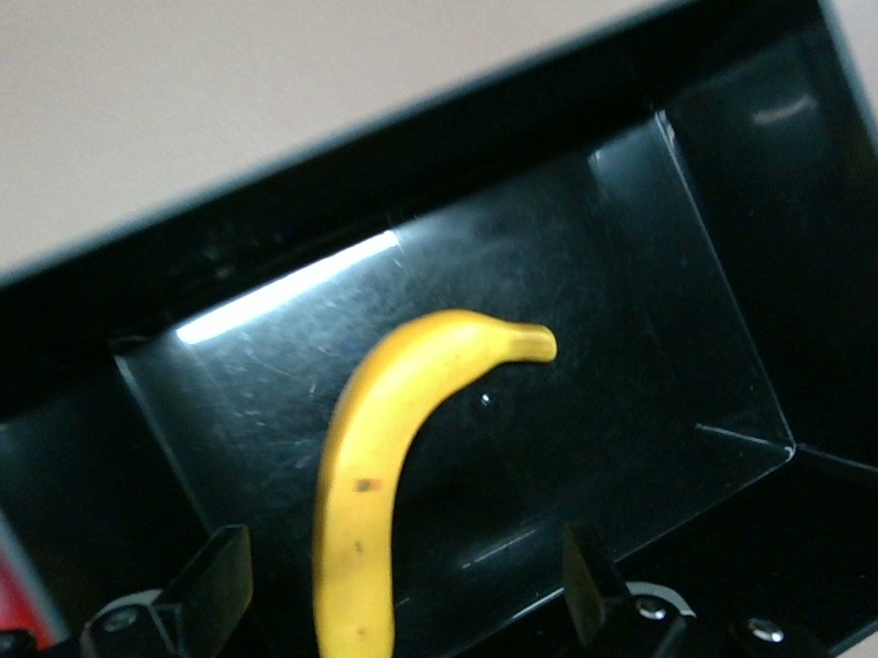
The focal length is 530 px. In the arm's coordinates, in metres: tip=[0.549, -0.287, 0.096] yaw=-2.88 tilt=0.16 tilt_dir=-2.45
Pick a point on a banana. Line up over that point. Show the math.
Banana: pixel (377, 466)
Going straight down, the gripper lands at: (397, 475)
Error right in the picture ≈ -0.008 m
Error up in the picture ≈ 0.005 m
Picture right, in the arm's axes = (cos(yaw), sin(yaw)) = (cos(-2.88), sin(-2.88)) = (-0.966, -0.259)
Picture up, in the arm's axes = (-sin(yaw), cos(yaw)) = (0.259, -0.966)
Move = error right · picture right + error up · picture up = -0.008 · (-0.966, -0.259) + 0.005 · (0.259, -0.966) = (0.009, -0.003) m
Target = tip + move = (0.549, -0.287) + (0.009, -0.003) = (0.558, -0.290) m
Length of the move = √(0.009² + (-0.003)²) = 0.009 m
Already lined up (within 0.02 m)? 0.009 < 0.02, so yes
